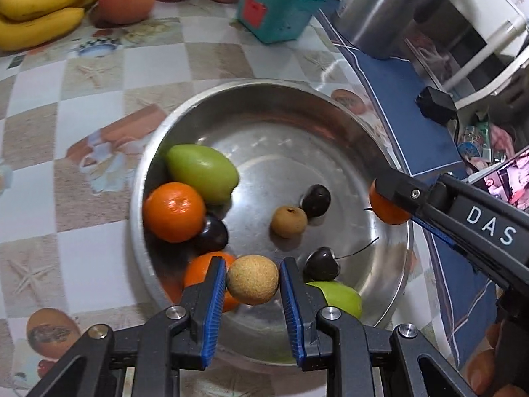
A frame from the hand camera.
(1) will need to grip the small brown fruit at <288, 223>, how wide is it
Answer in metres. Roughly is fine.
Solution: Something like 0.03 m.
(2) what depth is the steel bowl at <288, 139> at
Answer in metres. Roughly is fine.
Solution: Looks like 0.24 m.
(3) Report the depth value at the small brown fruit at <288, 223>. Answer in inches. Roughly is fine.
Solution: Close to 7 in.
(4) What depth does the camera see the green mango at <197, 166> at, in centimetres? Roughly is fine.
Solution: That's 17 cm.
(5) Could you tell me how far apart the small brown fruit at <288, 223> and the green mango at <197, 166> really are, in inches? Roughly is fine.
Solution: Just about 3 in.
